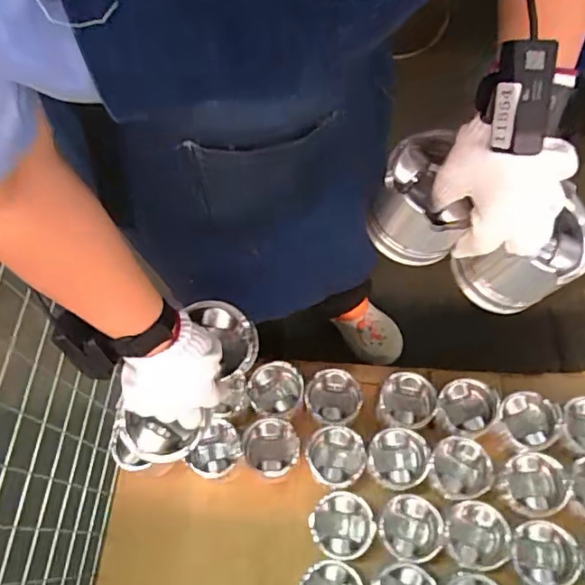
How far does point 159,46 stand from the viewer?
0.230 m

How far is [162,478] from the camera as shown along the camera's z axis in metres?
0.921

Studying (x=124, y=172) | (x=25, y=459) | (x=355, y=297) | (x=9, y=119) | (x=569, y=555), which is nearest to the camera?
(x=9, y=119)

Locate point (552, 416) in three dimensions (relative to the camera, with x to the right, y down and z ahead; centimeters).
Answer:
(40.9, 19.5, 85.5)

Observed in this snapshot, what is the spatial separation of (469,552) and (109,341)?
61.6 cm

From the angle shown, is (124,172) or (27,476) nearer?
(124,172)

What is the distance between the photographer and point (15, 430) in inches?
24.54

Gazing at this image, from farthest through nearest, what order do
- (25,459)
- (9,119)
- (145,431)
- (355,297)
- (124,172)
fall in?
(355,297) > (25,459) > (145,431) > (124,172) > (9,119)

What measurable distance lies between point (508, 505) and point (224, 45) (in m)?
0.803

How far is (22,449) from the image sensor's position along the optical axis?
638 millimetres

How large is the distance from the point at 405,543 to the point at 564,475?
26.2 centimetres

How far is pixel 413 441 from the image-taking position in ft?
2.803

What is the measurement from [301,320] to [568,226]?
2.392ft

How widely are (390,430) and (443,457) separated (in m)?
0.103

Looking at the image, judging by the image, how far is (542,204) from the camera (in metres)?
0.432

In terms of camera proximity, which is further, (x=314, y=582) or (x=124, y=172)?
(x=314, y=582)

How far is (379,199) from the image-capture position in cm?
47.0

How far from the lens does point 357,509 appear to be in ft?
2.681

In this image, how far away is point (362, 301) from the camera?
113.8 centimetres

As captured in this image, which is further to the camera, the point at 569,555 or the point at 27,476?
the point at 569,555

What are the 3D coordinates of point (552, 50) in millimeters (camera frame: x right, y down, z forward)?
(163, -151, 339)

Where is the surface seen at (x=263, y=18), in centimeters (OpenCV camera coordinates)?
(-1.2, -11.0, 21.8)

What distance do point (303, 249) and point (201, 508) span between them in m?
0.513
